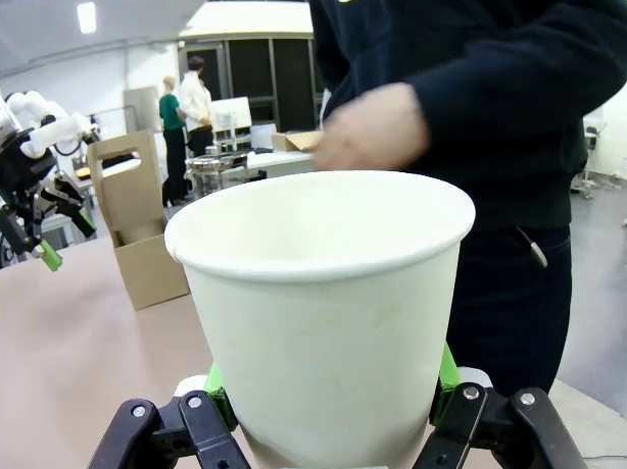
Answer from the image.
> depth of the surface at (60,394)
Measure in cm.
That's 29.5 cm.
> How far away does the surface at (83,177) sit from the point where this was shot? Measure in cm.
The surface at (83,177) sits about 171.9 cm away.
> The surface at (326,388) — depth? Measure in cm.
It's about 8.1 cm away.
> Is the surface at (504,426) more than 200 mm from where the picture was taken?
No
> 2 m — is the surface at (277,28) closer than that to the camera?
No
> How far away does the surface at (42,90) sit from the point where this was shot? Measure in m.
4.375 m, roughly.
